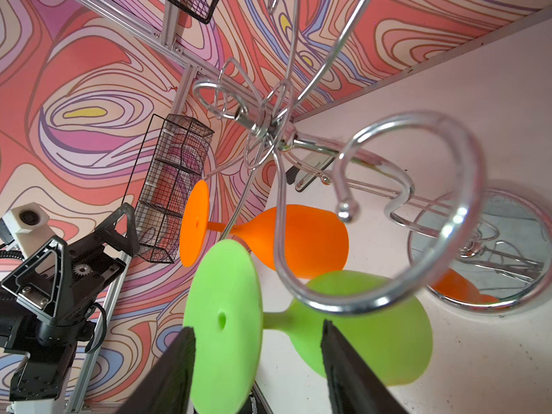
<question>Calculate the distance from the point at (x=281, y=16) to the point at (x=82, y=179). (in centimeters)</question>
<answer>About 63.1 cm, straight-line.</answer>
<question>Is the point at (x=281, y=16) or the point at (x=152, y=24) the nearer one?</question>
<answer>Closer: the point at (x=281, y=16)</answer>
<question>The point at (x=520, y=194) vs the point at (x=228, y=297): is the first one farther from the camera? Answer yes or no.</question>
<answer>yes</answer>
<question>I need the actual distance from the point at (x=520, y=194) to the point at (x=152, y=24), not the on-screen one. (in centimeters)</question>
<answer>The distance is about 83.9 cm.</answer>
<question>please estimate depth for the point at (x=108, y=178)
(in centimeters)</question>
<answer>That's 61.9 cm.</answer>
